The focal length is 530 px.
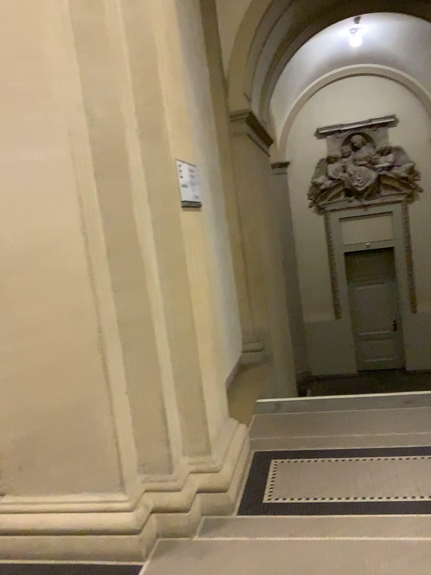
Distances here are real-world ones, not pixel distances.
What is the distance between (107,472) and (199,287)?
41.1 inches

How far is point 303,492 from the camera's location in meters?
2.81

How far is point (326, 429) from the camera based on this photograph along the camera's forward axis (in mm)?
3565

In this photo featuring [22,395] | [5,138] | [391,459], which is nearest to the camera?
[5,138]

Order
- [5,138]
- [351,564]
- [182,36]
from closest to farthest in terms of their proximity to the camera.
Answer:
[351,564] < [5,138] < [182,36]

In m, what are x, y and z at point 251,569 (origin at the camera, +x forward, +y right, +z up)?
(2.25, 0.15, -1.19)

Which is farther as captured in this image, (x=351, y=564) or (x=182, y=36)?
(x=182, y=36)

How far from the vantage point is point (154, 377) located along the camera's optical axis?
2.64 meters

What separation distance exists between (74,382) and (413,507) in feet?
5.60

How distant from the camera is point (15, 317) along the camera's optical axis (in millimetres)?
2471

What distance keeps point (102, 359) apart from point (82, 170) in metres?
0.87

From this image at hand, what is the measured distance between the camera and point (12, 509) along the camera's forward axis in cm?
257

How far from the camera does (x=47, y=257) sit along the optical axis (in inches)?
94.3

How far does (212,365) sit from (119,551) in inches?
42.9

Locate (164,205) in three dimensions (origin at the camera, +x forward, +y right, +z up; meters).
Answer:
(2.72, -0.26, 0.42)

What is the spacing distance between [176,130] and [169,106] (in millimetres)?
146

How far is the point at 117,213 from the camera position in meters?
2.53

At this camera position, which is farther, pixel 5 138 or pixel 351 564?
pixel 5 138

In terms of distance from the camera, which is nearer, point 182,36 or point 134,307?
point 134,307

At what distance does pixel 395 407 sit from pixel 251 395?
52.7 inches

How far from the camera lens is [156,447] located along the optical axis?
2698mm

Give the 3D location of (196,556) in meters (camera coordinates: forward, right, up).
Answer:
(2.38, -0.08, -1.20)

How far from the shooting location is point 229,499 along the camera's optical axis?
2.83 meters
